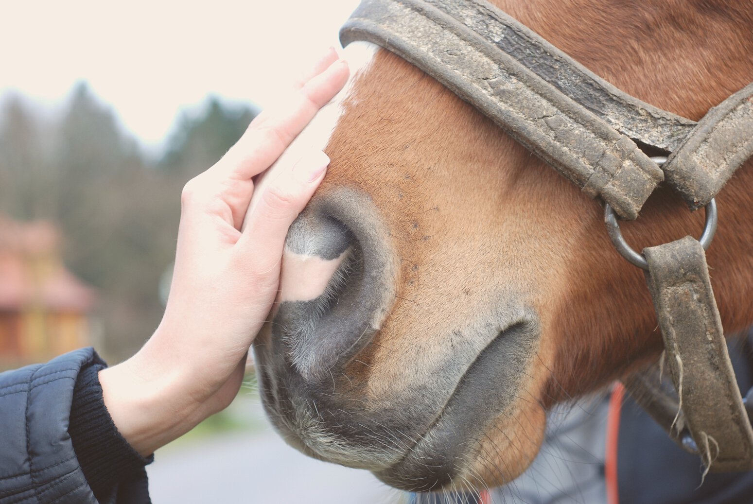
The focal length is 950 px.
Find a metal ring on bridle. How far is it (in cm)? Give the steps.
Position in the image: (640, 257)
Endpoints: (610, 236), (717, 218)
Size in pixels = √((717 - 610)² + (236 - 218)²) = 109 px
Real size ≈ 5.1 cm
Distance from the camera = focal length · real size / size in pixels = 950 · 5.1 / 109 = 44.4 cm
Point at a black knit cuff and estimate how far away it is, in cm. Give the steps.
Position in the image: (99, 438)
Endpoints: (81, 370), (114, 486)
Size in pixels = √((114 - 81)² + (486 - 370)²) = 121 px
Real size ≈ 6.0 cm
Distance from the camera = focal length · real size / size in pixels = 950 · 6.0 / 121 = 47.1 cm
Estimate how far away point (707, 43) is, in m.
0.448
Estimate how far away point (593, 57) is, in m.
0.453
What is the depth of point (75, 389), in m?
0.476
